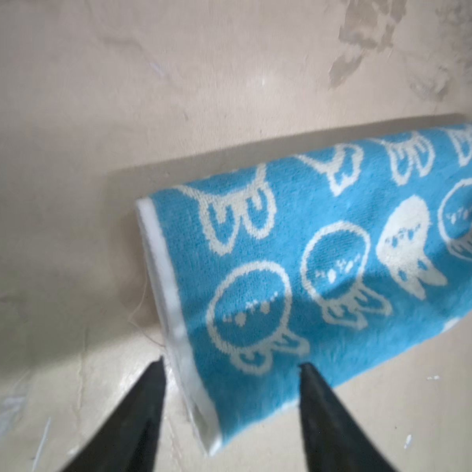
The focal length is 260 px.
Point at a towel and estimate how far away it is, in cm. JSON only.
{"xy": [321, 258], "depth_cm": 15.0}
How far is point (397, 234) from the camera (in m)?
0.172
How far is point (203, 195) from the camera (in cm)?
11.4
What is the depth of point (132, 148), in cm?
12.8
